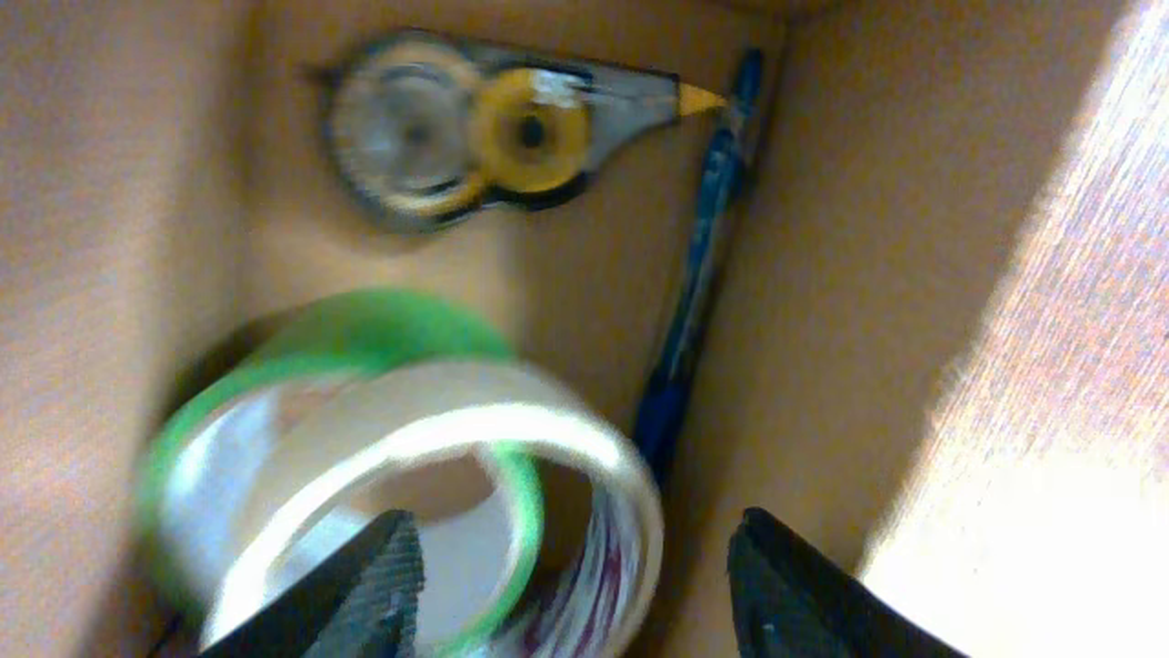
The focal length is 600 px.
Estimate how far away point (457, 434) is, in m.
0.114
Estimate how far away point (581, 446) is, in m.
0.128
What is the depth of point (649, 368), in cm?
18.2
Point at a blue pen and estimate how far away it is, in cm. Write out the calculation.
Location: (724, 163)
Opposite edges: (648, 461), (757, 49)
Size in the image = sqrt((757 - 648)^2 + (461 - 49)^2) = 426 px
True size ≈ 12.0 cm
Distance from the camera = focal length * true size / size in the image = 600 * 12.0 / 426 = 16.9 cm
